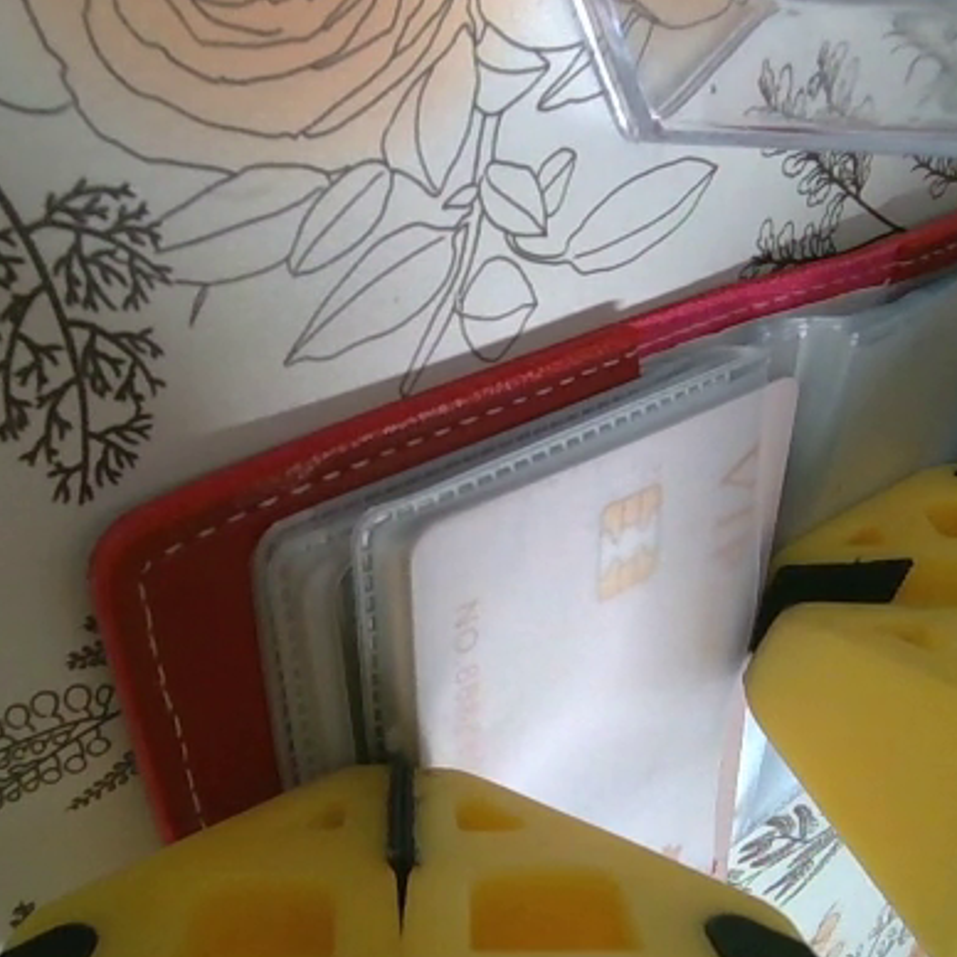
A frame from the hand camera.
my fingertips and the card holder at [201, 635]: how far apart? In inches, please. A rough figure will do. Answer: 1
